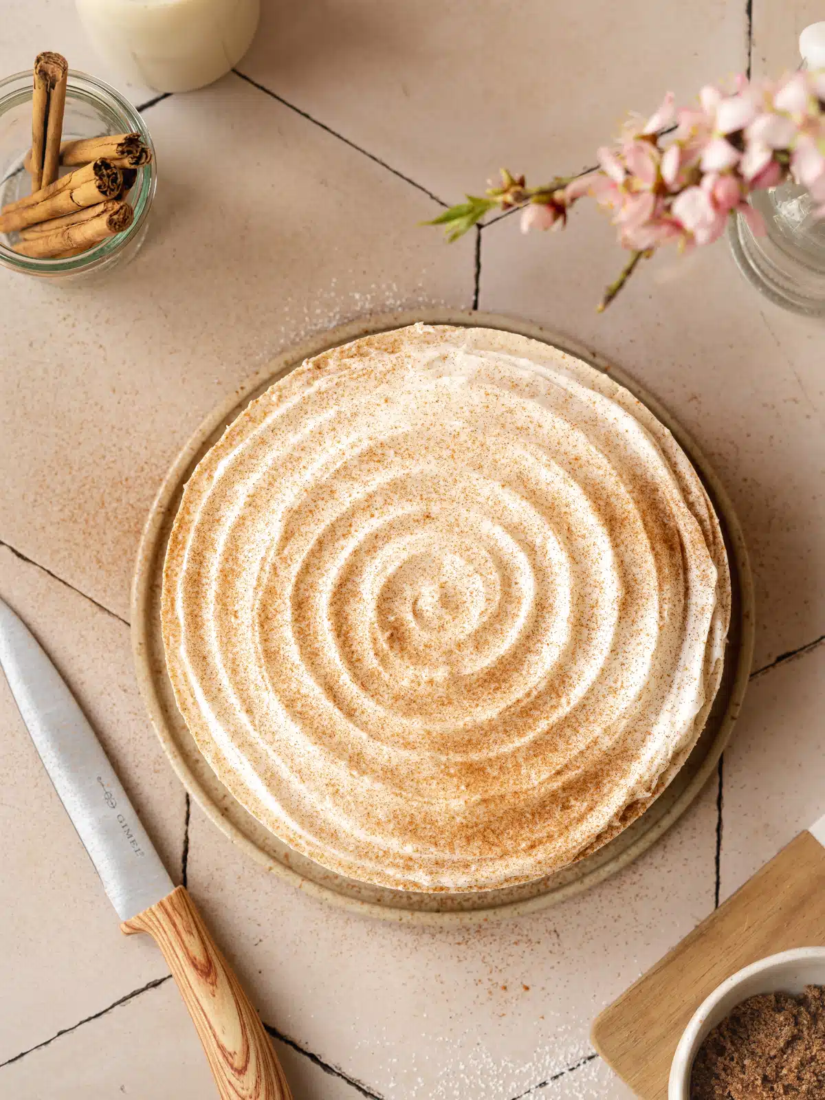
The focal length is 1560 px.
Operator: Estimate depth: the ceramic cake plate at <317, 872>. (Unit: meters)
Robot: 0.638
Operator: Estimate the camera's range to the cinnamon stick at <47, 117>. (Unit: meters)
Robot: 0.610
Operator: What is the true 3D distance from the ceramic cake plate at <317, 872> to the swirled cream cheese frosting at <445, 606> in meters?
Robot: 0.128
Operator: Work out how far the swirled cream cheese frosting at <445, 606> is from the camera's viewpoint. (Unit: meters)
Robot: 0.600
Operator: I'd like to know which is nearer the camera: point <309, 601> or the green leaf on branch at <463, 216>.
Robot: green leaf on branch at <463, 216>
Operator: Estimate the distance between the camera and point <588, 614>. (Unit: meters)
Robot: 0.593
Operator: Compute the depth of point <625, 496> in camera coordinates. (Unit: meters)
Robot: 0.593
